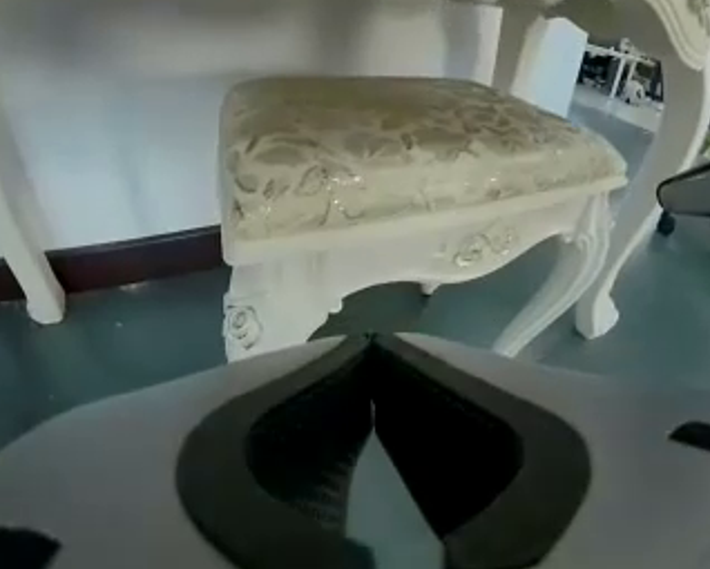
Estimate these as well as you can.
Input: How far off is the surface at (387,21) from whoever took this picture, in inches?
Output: 17.9 in.
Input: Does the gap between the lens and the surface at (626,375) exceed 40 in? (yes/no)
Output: No.
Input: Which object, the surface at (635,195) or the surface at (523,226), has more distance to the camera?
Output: The surface at (635,195).
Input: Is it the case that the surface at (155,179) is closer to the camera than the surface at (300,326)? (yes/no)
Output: No.
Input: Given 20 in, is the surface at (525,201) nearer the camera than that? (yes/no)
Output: Yes.
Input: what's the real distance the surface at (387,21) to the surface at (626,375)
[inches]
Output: 30.9 in.
